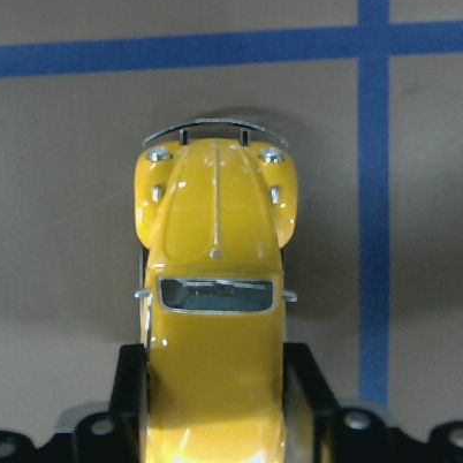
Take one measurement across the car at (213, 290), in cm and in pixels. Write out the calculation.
Physical size ≈ 3.9 cm
Edges: (138, 290), (283, 290)
Size in the image = 283 - 138 = 145 px
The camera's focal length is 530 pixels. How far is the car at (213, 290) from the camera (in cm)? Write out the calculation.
Depth = focal length × physical size / size in the image = 530 × 3.9 / 145 = 14.3 cm
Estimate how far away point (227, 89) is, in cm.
17.3
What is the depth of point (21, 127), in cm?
17.6
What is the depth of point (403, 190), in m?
0.177
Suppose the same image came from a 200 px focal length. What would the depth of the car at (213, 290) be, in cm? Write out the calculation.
Depth = focal length × physical size / size in the image = 200 × 3.9 / 145 = 5.4 cm
